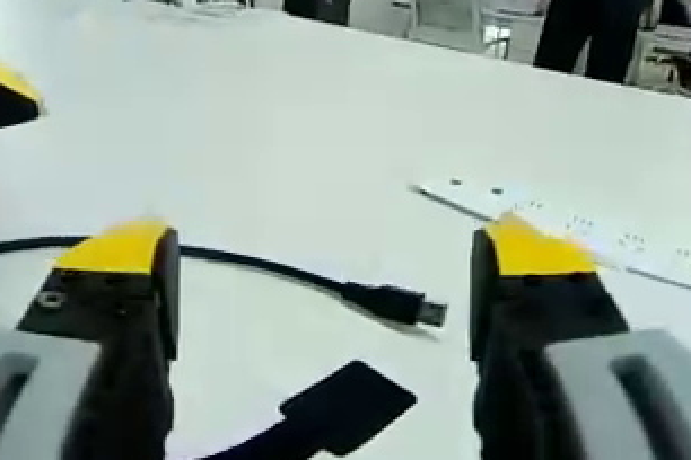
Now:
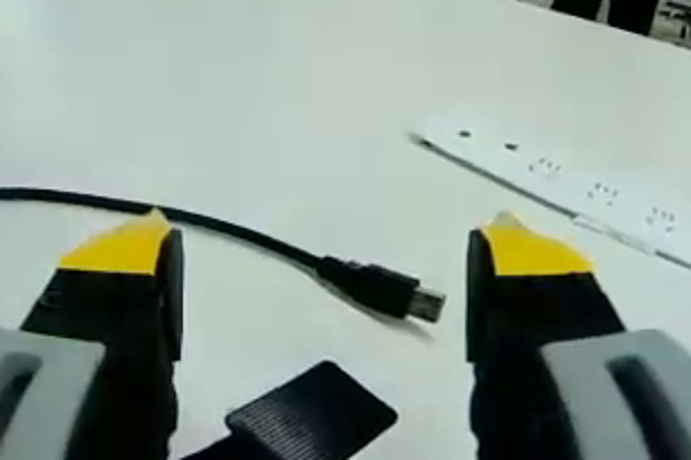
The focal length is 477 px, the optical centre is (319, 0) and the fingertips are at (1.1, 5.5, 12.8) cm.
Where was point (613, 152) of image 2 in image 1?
[594, 190]
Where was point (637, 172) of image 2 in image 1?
[617, 207]
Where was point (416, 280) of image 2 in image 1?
[422, 294]
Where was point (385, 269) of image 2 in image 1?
[395, 287]
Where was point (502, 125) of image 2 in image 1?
[490, 171]
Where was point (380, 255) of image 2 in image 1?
[388, 280]
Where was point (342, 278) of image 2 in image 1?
[359, 296]
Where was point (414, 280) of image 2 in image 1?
[420, 294]
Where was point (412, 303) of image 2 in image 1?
[419, 312]
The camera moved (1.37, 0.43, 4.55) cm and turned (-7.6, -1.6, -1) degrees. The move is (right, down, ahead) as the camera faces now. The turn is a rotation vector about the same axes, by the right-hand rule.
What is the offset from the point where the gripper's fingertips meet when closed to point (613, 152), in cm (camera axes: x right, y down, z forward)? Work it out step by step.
Match in image 1: (594, 190)
Lens distortion: too large to triangulate
Estimated depth: about 29.0 cm
Right of the camera: about 21.6 cm
Down from the camera: about 11.2 cm
From the fingertips = (right, down, depth) - fingertips = (21.6, 11.2, 29.0) - (1.1, 5.5, 12.8) = (20.5, 5.7, 16.2) cm
Between the fingers? no
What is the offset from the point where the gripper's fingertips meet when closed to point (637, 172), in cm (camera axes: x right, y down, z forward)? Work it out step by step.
Match in image 1: (617, 207)
Lens distortion: too large to triangulate
Estimated depth: about 26.0 cm
Right of the camera: about 22.0 cm
Down from the camera: about 11.9 cm
From the fingertips = (right, down, depth) - fingertips = (22.0, 11.9, 26.0) - (1.1, 5.5, 12.8) = (20.9, 6.4, 13.2) cm
Between the fingers? no
